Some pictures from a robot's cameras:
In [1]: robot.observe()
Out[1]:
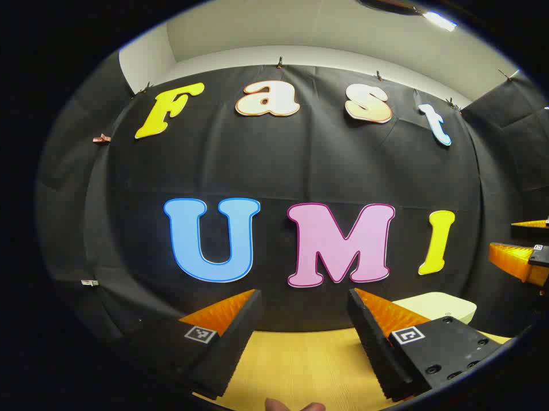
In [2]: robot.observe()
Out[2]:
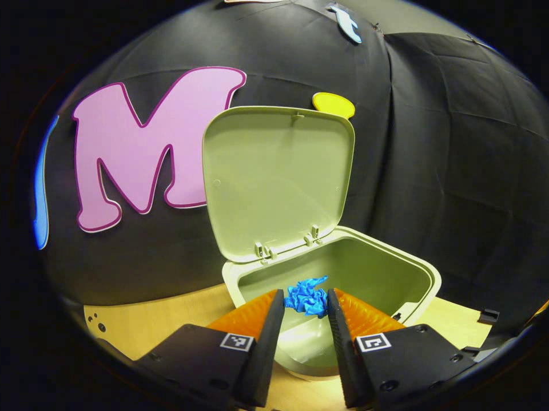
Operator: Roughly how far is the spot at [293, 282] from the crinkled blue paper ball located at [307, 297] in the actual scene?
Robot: 16.4 centimeters
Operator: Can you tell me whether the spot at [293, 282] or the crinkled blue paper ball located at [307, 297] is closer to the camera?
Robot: The crinkled blue paper ball located at [307, 297]
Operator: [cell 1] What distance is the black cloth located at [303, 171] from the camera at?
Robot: 54.8 centimeters
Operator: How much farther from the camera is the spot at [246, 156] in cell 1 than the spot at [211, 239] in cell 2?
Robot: 18.1 centimeters
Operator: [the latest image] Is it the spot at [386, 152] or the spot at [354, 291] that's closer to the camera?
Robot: The spot at [354, 291]
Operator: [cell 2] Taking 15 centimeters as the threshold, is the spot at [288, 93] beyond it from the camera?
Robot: Yep
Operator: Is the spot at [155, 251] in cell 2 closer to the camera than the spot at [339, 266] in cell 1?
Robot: Yep
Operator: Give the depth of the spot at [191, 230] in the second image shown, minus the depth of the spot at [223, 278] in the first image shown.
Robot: -19.7 centimeters
